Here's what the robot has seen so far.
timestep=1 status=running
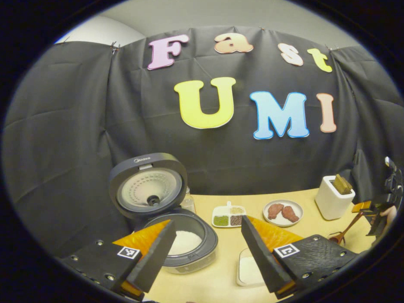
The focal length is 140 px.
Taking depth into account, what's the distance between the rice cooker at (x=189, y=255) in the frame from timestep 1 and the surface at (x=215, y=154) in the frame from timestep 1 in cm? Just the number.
67.1
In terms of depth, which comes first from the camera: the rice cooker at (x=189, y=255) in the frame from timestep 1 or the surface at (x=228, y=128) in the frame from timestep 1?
rice cooker at (x=189, y=255) in the frame from timestep 1
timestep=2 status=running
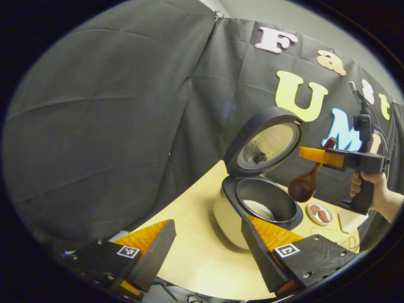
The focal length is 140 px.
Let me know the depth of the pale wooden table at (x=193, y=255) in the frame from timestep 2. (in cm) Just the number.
29.3
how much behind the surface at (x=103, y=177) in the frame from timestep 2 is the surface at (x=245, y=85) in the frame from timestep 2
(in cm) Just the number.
21.9
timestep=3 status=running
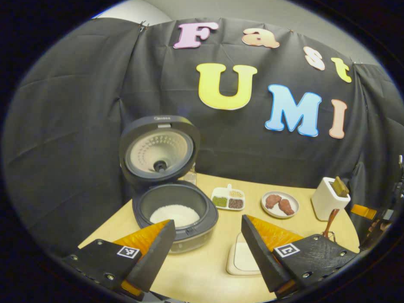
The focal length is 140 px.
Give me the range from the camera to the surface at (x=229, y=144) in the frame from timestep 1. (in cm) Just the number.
83.6
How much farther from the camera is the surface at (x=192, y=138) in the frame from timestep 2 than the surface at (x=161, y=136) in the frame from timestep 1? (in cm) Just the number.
15.5
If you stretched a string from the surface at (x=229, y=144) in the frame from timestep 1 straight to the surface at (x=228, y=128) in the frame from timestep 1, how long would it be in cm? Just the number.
11.2
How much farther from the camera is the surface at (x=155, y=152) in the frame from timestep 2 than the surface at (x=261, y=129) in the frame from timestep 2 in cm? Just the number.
57.7
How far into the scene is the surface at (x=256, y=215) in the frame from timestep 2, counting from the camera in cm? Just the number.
30.1
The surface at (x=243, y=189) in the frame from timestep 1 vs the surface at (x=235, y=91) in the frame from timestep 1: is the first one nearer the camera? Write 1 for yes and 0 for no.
0
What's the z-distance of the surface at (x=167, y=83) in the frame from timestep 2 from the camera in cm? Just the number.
74.6
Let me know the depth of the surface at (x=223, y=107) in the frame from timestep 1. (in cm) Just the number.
78.0
